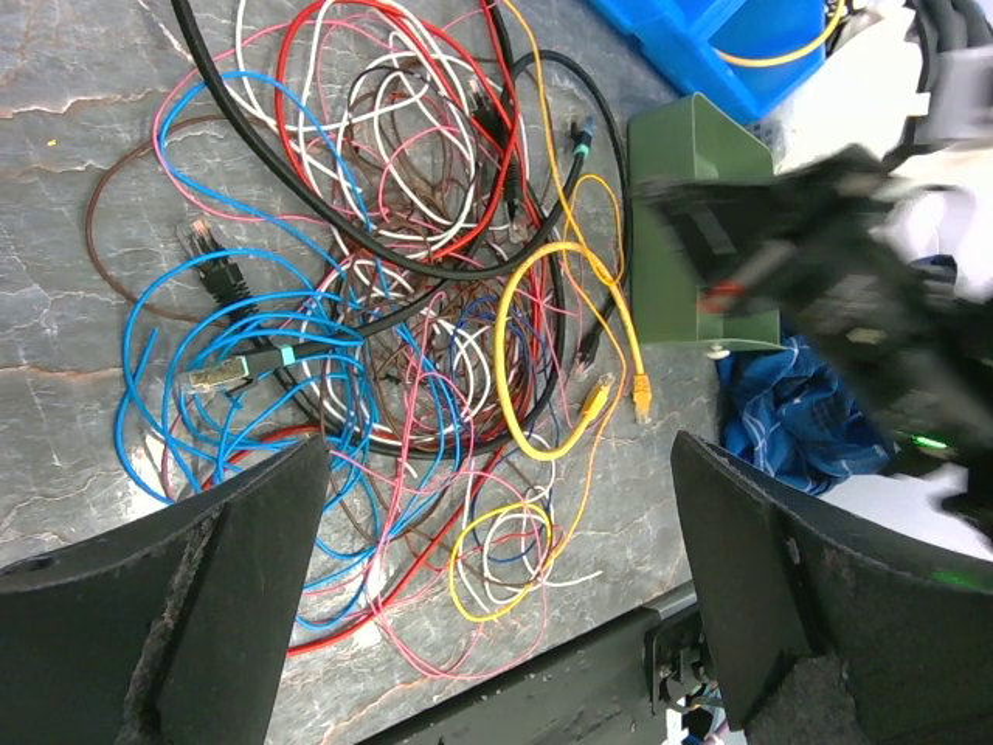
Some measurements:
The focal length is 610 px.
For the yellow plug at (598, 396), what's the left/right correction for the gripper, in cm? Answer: Maybe 7 cm right.
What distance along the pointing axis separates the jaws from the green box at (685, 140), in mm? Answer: About 356 mm.
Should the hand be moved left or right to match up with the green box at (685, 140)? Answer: Right for the green box at (685, 140).
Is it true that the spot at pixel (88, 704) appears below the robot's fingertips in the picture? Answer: Yes.
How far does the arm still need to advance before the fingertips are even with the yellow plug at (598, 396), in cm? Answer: The yellow plug at (598, 396) is 19 cm ahead.
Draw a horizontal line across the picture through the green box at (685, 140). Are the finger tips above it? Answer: No.
